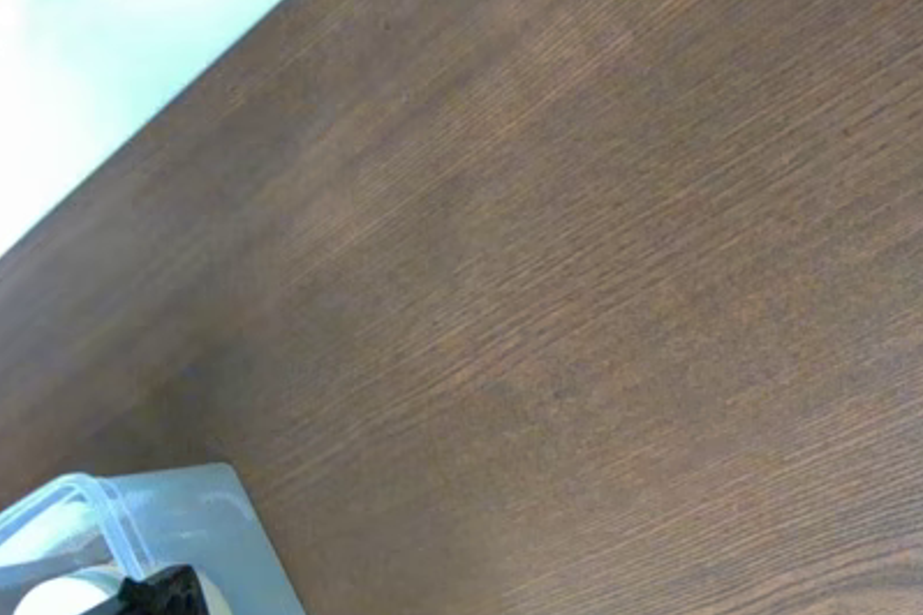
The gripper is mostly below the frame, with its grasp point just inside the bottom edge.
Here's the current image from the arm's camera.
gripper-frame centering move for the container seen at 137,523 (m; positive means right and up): [-0.212, -0.165]
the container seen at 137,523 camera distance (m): 0.364
